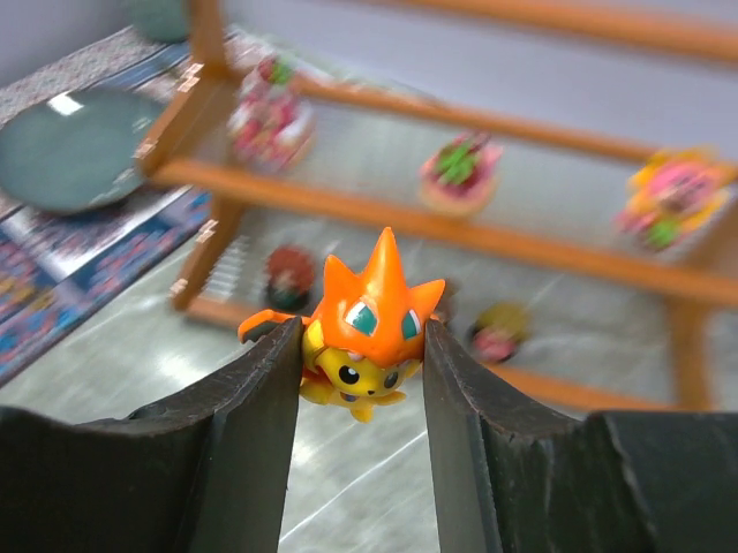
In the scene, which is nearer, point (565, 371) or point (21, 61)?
point (565, 371)

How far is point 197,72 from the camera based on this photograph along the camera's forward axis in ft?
1.17

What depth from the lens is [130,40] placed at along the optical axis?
0.68 m

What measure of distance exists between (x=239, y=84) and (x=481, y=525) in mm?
410

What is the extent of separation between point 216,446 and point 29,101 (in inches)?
28.62

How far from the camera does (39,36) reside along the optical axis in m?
0.64

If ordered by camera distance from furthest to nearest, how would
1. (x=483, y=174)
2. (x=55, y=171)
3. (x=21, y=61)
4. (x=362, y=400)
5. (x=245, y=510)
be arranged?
(x=21, y=61), (x=55, y=171), (x=483, y=174), (x=362, y=400), (x=245, y=510)

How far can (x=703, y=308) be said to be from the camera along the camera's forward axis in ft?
1.38

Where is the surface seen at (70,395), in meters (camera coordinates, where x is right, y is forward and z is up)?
(-0.269, 0.393, -0.106)

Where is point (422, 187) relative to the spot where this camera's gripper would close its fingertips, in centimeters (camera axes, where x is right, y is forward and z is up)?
(3.8, 17.6, 8.1)

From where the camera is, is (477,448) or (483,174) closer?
(477,448)

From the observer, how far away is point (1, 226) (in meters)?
0.48

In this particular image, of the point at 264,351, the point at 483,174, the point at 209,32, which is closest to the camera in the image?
the point at 264,351

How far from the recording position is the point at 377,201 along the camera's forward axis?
32.5cm

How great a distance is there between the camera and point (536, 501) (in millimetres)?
49

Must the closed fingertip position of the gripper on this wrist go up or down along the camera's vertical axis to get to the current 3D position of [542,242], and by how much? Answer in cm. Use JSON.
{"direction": "up", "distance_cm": 4.0}

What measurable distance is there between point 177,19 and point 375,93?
45.4 centimetres

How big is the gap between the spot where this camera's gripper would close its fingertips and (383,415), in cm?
27.3

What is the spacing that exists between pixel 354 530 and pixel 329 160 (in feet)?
1.35

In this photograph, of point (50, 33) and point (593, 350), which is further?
point (50, 33)

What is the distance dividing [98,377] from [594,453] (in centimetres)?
46.1

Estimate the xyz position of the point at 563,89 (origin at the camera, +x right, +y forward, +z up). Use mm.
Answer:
(229, 555, 229)

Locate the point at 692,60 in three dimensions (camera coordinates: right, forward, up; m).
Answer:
(0.155, 0.221, 0.106)

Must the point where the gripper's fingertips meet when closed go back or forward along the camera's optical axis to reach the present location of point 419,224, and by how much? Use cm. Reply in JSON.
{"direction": "forward", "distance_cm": 16.4}

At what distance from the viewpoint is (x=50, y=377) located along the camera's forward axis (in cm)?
40.0

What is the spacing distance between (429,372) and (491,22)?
19.1 cm

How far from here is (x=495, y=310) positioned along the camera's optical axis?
1.269 feet
